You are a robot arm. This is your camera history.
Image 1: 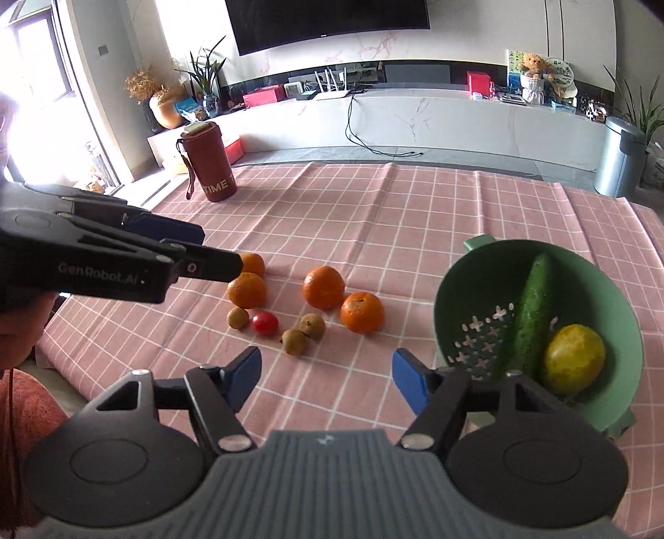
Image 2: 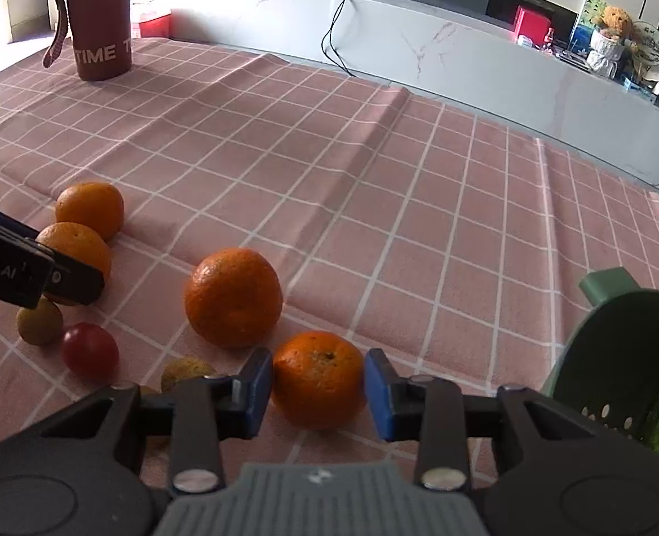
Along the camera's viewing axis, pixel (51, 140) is 30.8 centimetres out.
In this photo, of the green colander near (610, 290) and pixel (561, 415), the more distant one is the green colander near (610, 290).
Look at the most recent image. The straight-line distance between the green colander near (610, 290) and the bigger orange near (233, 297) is 16.1 centimetres.
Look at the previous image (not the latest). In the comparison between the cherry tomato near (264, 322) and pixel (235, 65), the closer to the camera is the cherry tomato near (264, 322).
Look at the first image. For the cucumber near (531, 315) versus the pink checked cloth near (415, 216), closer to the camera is the cucumber.
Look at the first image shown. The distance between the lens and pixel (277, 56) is 164.9 centimetres.
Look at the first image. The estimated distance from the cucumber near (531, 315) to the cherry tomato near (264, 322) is 26.3 centimetres.
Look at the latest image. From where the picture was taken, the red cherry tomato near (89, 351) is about 16.6 centimetres away.
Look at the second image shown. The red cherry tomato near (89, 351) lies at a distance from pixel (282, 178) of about 18.8 centimetres.
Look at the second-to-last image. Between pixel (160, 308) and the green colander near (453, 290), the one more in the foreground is the green colander near (453, 290).
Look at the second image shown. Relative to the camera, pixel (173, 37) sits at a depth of 166.6 centimetres.
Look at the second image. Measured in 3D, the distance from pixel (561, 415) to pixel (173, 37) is 208.5 centimetres.
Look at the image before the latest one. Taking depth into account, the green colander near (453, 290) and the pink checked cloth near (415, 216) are 22.2 centimetres apart.
